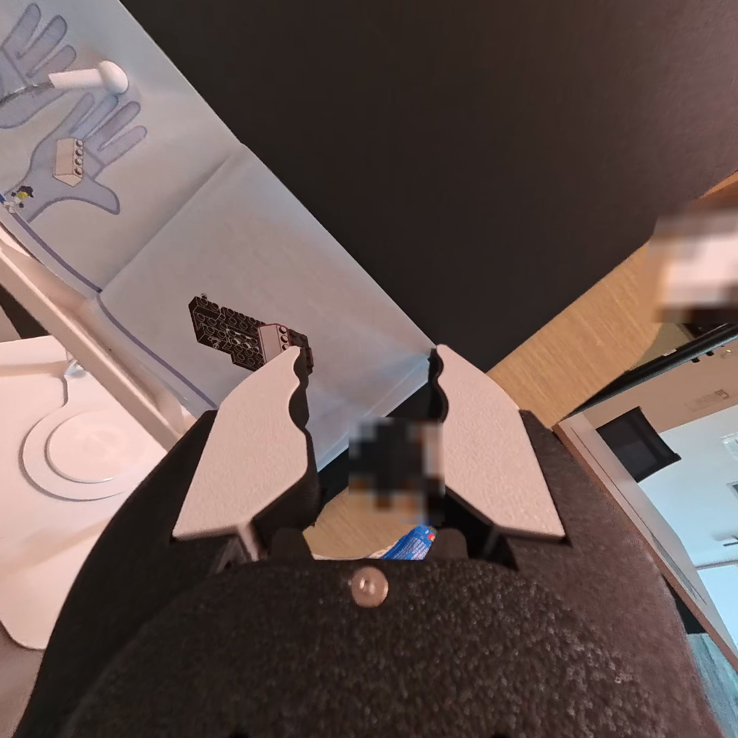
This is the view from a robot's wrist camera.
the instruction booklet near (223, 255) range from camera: 14.0 centimetres
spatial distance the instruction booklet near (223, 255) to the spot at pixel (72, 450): 22.3 centimetres
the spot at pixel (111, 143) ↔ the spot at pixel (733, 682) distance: 643.4 centimetres
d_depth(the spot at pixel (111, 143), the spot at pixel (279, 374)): 2.9 centimetres
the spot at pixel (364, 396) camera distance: 15.0 centimetres
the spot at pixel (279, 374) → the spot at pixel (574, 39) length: 18.1 centimetres
